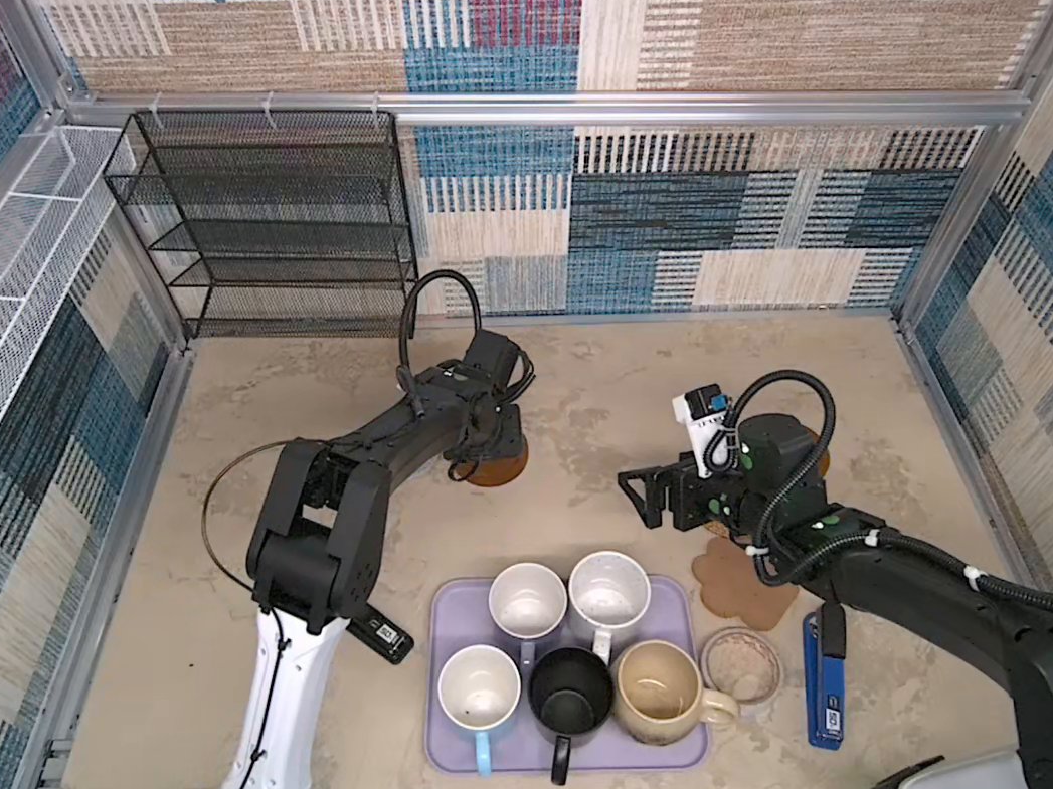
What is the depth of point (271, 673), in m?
0.62
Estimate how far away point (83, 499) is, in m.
1.00
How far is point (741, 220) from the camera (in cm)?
114.1
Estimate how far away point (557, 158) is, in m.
1.05
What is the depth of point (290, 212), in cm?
110.6
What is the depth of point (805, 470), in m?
0.69
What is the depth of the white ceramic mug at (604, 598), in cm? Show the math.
Actual size: about 11.3 cm
Edges: (582, 645), (626, 552)
Size in the image = sqrt((626 - 582)^2 + (645 - 552)^2) = 103 px
Focal length: about 760 px
Depth = focal length * actual size / size in the image = 760 * 11.3 / 103 = 83.4 cm
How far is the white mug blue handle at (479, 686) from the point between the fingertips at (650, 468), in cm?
31.3
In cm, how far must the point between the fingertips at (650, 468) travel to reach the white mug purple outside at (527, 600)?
21.1
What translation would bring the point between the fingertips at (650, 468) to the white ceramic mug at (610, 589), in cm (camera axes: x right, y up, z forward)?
-4.4, -14.6, 1.9
